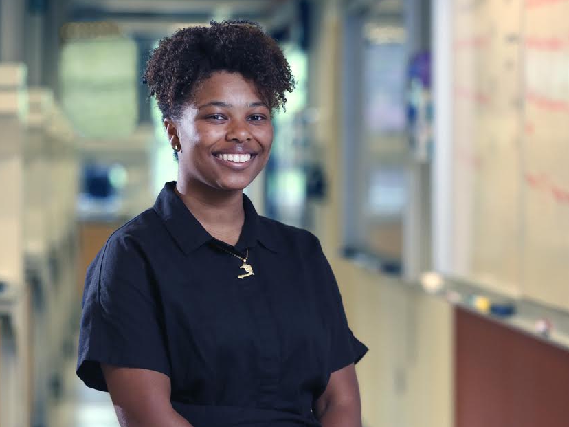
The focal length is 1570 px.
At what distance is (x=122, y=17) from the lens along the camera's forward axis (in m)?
16.6

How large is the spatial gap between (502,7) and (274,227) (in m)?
2.53

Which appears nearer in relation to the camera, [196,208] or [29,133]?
[196,208]

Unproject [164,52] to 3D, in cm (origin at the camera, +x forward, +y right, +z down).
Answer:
(270, -21, -28)

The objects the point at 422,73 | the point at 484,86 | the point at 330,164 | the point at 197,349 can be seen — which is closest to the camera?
the point at 197,349

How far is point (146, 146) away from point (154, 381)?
1687cm

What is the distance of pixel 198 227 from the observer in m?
2.64

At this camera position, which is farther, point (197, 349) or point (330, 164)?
point (330, 164)

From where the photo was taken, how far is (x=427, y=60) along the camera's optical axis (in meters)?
6.53

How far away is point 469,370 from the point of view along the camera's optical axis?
603cm

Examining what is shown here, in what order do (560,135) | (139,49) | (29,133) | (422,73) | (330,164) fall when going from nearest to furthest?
(560,135), (422,73), (29,133), (330,164), (139,49)

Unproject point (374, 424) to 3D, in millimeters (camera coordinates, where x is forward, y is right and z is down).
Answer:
(8939, 515, 1202)

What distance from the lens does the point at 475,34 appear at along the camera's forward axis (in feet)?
18.2

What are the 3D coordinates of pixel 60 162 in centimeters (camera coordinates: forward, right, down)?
(1259, -180, -41)

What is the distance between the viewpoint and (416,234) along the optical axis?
7.18 metres

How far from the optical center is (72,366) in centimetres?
1272

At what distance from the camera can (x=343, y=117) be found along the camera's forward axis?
32.0ft

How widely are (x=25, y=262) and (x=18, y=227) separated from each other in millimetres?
956

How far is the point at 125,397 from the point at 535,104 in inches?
96.5

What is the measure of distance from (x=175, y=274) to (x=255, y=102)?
0.33 m

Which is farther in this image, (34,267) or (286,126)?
(286,126)

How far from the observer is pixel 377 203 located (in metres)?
9.34

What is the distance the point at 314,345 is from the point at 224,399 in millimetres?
209
